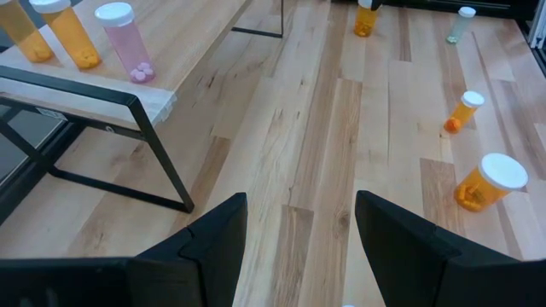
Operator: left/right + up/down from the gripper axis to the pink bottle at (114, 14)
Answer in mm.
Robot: left 132 mm; up 86 mm
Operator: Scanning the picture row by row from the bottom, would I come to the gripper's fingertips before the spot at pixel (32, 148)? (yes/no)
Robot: yes
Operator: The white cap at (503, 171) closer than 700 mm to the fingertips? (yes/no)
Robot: yes
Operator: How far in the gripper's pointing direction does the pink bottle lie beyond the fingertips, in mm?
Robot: 134 mm
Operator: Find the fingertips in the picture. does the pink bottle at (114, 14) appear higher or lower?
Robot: higher
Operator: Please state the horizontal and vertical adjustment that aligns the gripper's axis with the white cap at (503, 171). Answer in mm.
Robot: right 236 mm; down 61 mm
